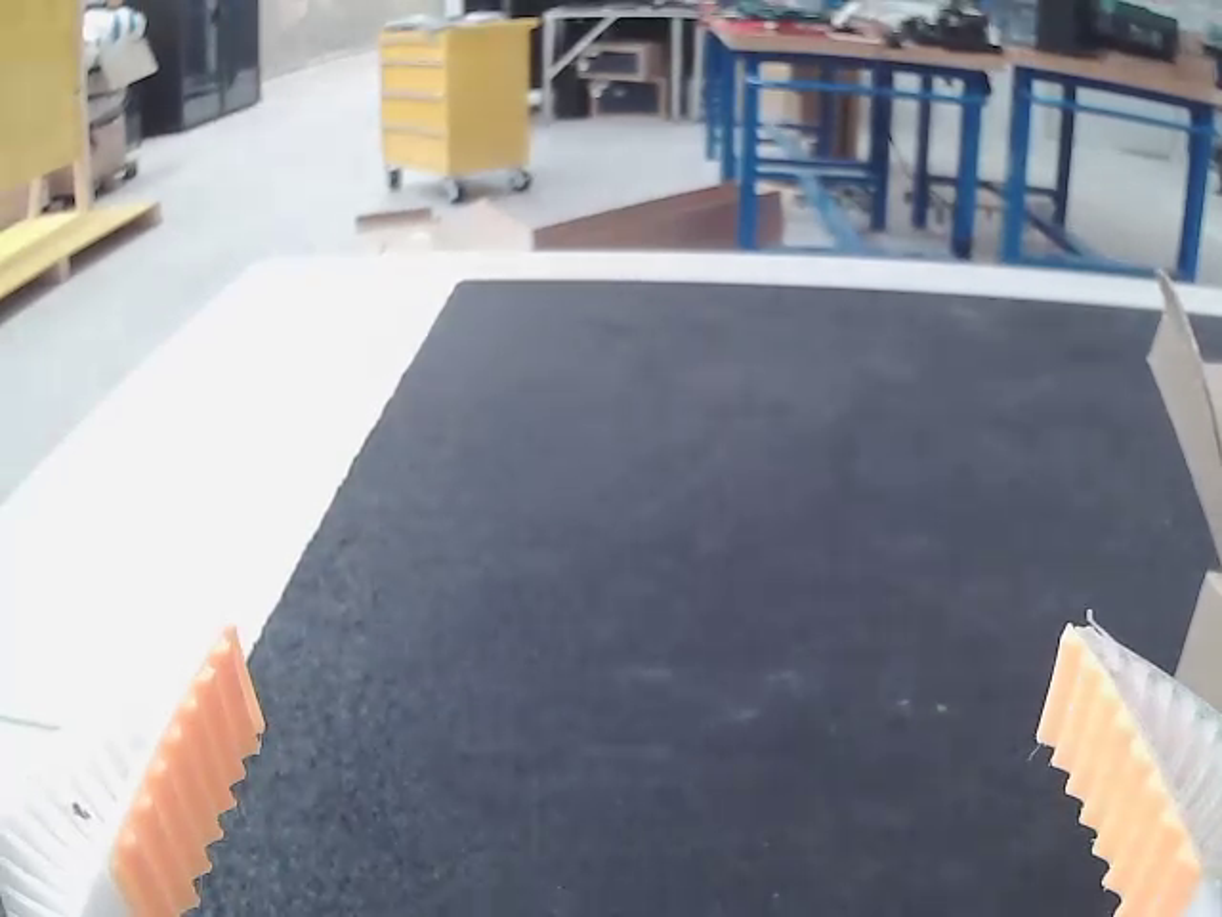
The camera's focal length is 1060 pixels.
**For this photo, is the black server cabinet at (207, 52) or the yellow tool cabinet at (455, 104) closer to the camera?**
The yellow tool cabinet

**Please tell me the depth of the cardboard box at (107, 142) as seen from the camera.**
Approximately 213.7 inches

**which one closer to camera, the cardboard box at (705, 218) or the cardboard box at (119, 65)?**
The cardboard box at (705, 218)

